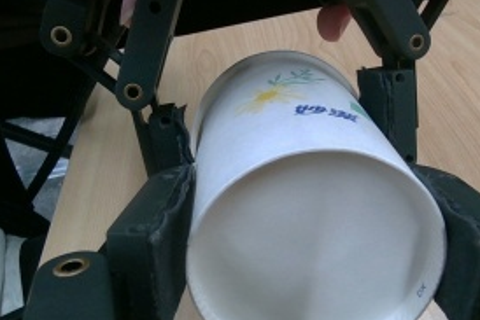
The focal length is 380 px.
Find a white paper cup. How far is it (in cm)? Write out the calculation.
Location: (317, 247)
Opposite edges: (195, 208), (437, 208)
Apparent span = 437 - 195 = 242 px
Physical span ≈ 4.7 cm
Depth = focal length · physical span / apparent span = 380 · 4.7 / 242 = 7.4 cm
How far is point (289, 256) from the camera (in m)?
0.076
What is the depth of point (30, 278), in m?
0.278
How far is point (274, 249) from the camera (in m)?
0.075
